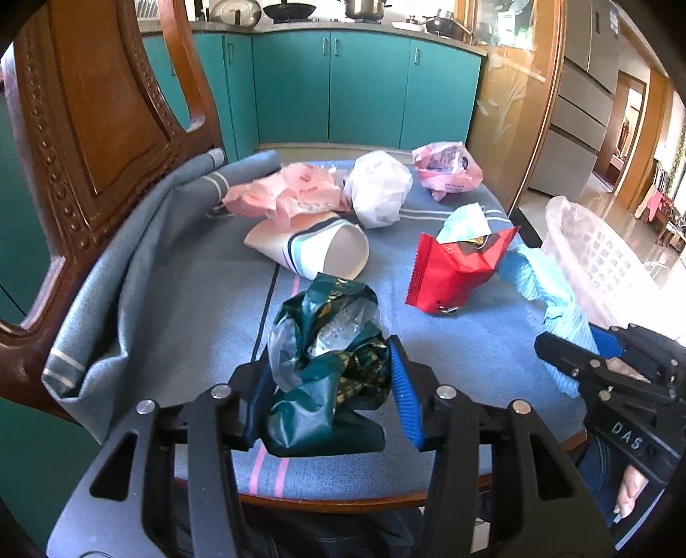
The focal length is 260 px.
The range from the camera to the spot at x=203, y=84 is 26.5 cm.
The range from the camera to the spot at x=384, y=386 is 10.1 cm.
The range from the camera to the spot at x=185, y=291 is 21.0 cm.
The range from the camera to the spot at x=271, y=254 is 21.2 cm.
